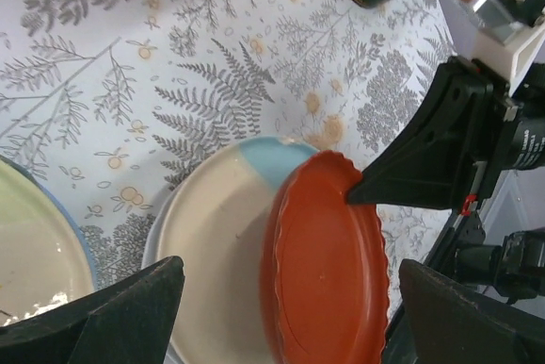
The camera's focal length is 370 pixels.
the plate at pixel (x=216, y=215) offset from gripper (L/R) - left by 55 mm
estimated depth of the plate at pixel (x=216, y=215) - 267 mm
